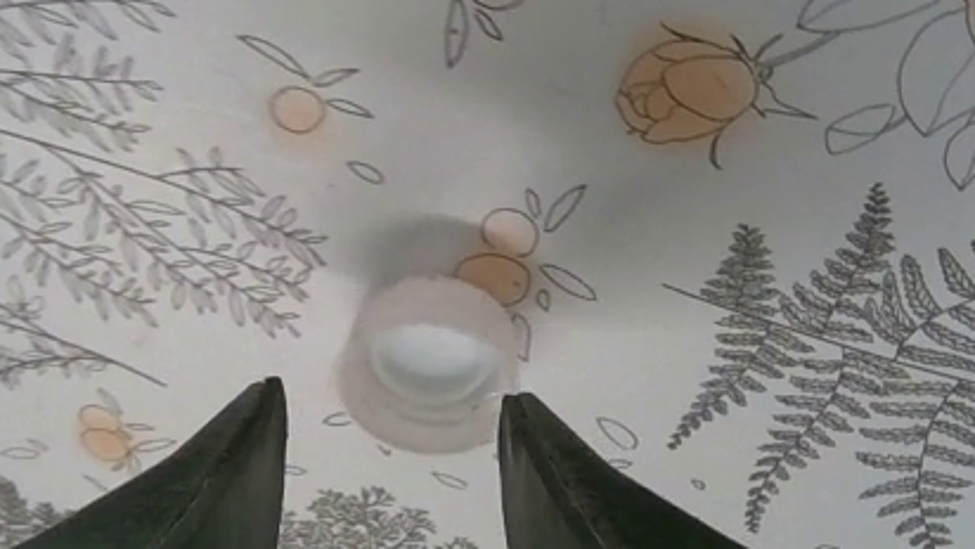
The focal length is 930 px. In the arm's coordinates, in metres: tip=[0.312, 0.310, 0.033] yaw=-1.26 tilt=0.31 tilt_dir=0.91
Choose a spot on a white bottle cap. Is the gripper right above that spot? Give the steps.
White bottle cap: pixel (427, 356)
Going straight down, the gripper lands at: (410, 337)
Error right in the picture ~ 0.003 m
Error up in the picture ~ -0.006 m
Picture right, in the arm's axes = (cos(yaw), sin(yaw)) = (cos(-1.26), sin(-1.26)) = (0.306, -0.952)
Picture up, in the arm's axes = (-sin(yaw), cos(yaw)) = (0.952, 0.306)
Move = error right * picture right + error up * picture up = 0.003 * (0.306, -0.952) + (-0.006) * (0.952, 0.306) = (-0.005, -0.005) m
Goal = tip + move = (0.312, 0.310) + (-0.005, -0.005) = (0.307, 0.305) m
Length of the move = sqrt((-0.005)**2 + (-0.005)**2) = 0.007 m
Lined up (within 0.02 m)? 0.007 < 0.02, so yes
